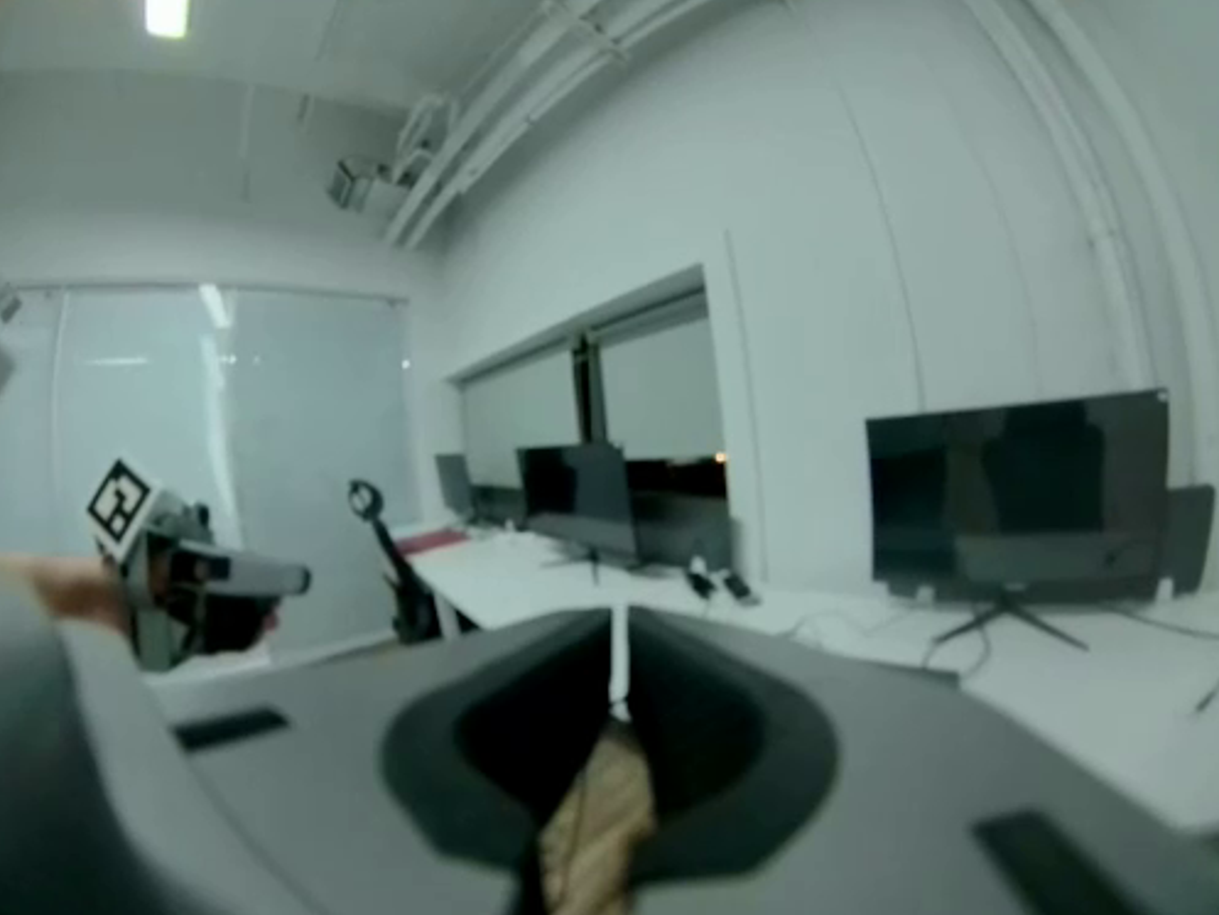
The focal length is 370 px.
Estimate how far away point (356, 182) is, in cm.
185.0
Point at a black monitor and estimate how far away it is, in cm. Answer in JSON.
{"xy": [577, 489], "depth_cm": 122.1}
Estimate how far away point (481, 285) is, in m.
2.17
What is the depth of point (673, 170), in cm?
121.4
